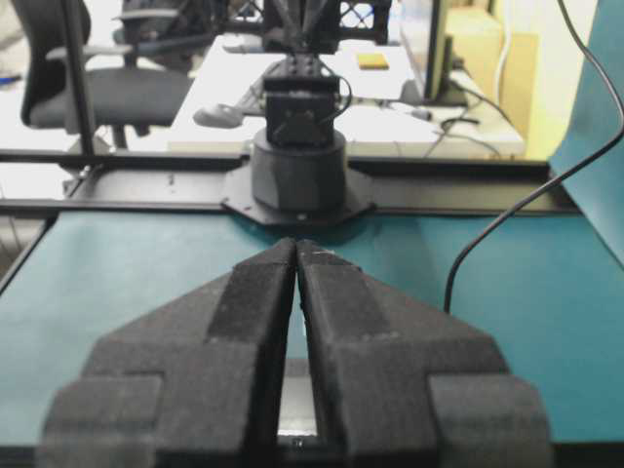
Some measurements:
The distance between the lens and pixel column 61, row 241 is 2.3 feet.
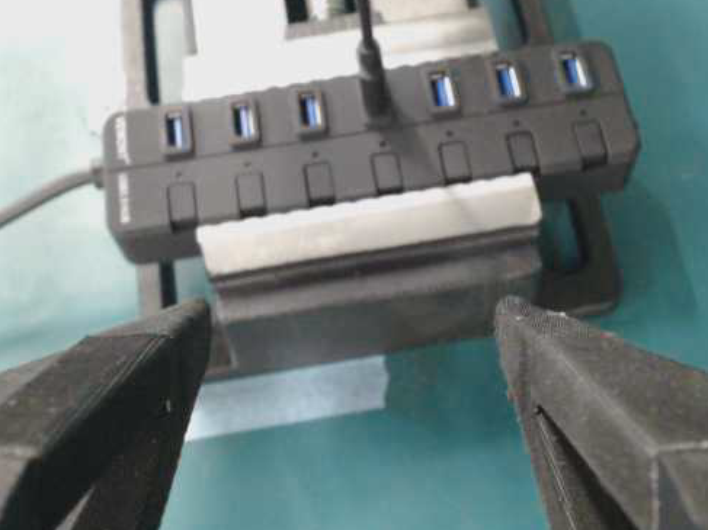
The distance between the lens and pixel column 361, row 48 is 0.9 feet.
